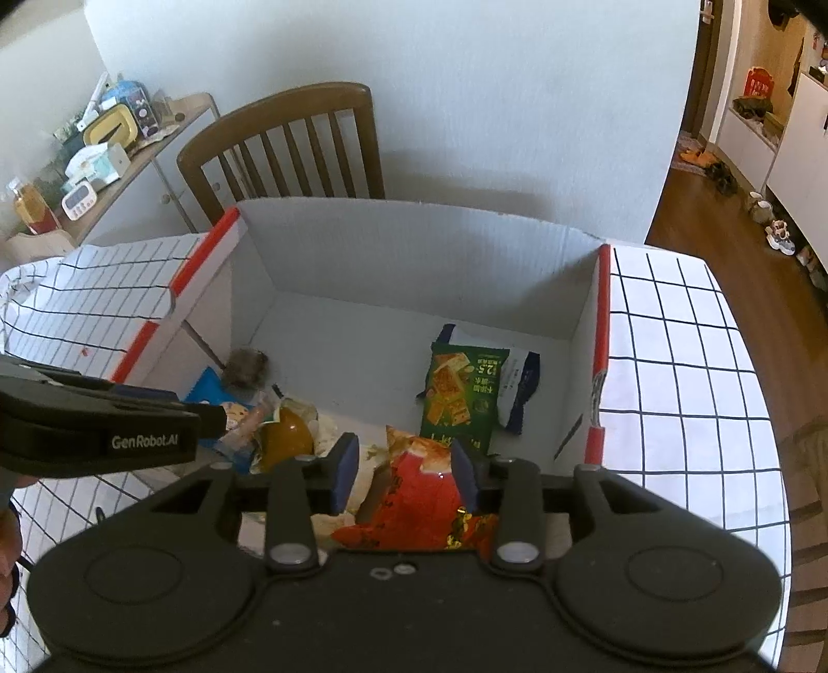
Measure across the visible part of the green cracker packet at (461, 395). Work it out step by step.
Physical size ≈ 4.7 cm
Endpoints: (426, 389), (496, 401)
Size in the image = √((496 − 426)² + (401 − 389)²) = 71 px
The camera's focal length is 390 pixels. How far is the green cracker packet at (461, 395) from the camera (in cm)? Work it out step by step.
Distance = focal length × physical size / size in the image = 390 × 4.7 / 71 = 25.8 cm
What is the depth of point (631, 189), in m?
0.93
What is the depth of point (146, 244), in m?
0.46
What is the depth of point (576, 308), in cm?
25.8
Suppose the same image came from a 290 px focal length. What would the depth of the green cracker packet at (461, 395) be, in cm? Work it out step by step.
Distance = focal length × physical size / size in the image = 290 × 4.7 / 71 = 19.2 cm
